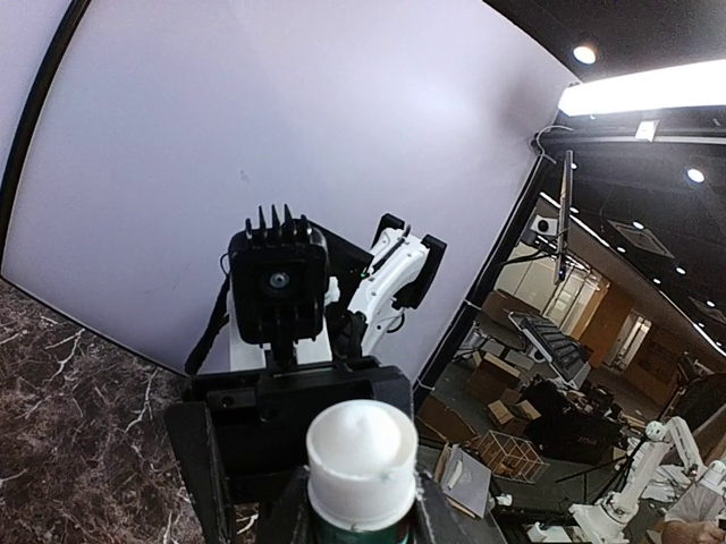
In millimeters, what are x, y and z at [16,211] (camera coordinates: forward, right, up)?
(625, -741, 137)

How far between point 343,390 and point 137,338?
718 mm

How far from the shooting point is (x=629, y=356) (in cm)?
456.7

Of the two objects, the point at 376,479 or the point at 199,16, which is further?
the point at 199,16

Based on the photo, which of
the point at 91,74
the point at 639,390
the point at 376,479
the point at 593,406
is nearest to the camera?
the point at 376,479

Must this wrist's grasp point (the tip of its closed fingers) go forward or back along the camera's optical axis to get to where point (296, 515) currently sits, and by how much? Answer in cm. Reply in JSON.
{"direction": "back", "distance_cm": 2.4}

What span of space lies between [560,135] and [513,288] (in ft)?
13.939

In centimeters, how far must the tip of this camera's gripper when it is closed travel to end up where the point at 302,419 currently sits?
8.3

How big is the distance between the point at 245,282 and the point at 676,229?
15.781 ft

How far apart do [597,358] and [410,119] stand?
5.431 metres

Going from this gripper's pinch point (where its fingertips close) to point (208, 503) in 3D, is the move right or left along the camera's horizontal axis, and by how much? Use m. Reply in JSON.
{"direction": "left", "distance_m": 0.042}

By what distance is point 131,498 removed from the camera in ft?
1.255

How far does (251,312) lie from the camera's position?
0.502 feet

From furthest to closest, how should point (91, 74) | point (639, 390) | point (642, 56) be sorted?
point (639, 390) > point (642, 56) > point (91, 74)

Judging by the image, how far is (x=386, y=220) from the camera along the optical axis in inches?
19.89

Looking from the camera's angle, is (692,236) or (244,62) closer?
(244,62)

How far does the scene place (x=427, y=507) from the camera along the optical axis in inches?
2.70

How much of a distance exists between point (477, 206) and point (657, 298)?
576.5 cm

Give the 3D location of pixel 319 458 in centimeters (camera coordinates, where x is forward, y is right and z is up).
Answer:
(6.5, -0.6, -3.3)

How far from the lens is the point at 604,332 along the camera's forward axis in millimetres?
4678

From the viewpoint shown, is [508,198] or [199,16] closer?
[199,16]

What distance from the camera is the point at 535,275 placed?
4531mm

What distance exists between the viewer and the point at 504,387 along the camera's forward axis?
11.281ft

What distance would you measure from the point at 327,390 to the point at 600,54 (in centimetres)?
292.5

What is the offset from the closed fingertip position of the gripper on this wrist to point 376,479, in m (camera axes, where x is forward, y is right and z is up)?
(-0.031, 0.002, 0.018)

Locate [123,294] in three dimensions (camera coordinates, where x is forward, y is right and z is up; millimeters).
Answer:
(701, -470, -42)

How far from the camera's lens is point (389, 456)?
0.064 metres
